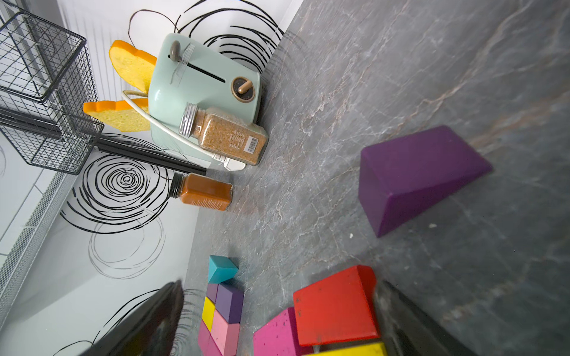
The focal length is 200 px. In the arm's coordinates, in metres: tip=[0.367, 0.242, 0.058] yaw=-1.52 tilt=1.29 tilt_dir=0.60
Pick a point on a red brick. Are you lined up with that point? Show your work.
Red brick: pixel (336, 304)
Going straight down, the gripper lands at: (338, 291)
Error right in the picture: about -0.002 m
Error up in the picture: about -0.006 m
Picture right, in the arm's axes = (cos(yaw), sin(yaw)) = (cos(-1.52), sin(-1.52)) = (0.051, -0.999)
Picture up, in the arm's axes = (-sin(yaw), cos(yaw)) = (0.999, 0.051)
Move = error right * picture right + error up * picture up = -0.002 * (0.051, -0.999) + (-0.006) * (0.999, 0.051) = (-0.006, 0.002) m
New position = tip + move = (0.367, 0.242) + (-0.006, 0.002) = (0.361, 0.244) m
Distance to move = sqrt((-0.006)^2 + 0.002^2) = 0.006 m
Lined up (within 0.02 m)? 0.006 < 0.02, so yes
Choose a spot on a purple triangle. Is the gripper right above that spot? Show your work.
Purple triangle: pixel (413, 175)
Going straight down, the gripper lands at: (338, 291)
Error right in the picture: about 0.056 m
Error up in the picture: about 0.040 m
Picture right, in the arm's axes = (cos(yaw), sin(yaw)) = (cos(-1.52), sin(-1.52)) = (0.051, -0.999)
Picture up, in the arm's axes = (-sin(yaw), cos(yaw)) = (0.999, 0.051)
Move = error right * picture right + error up * picture up = 0.056 * (0.051, -0.999) + 0.040 * (0.999, 0.051) = (0.043, -0.054) m
New position = tip + move = (0.367, 0.242) + (0.043, -0.054) = (0.410, 0.188) m
Distance to move = sqrt(0.043^2 + (-0.054)^2) = 0.069 m
Lined up (within 0.02 m)? 0.069 >= 0.02, so no
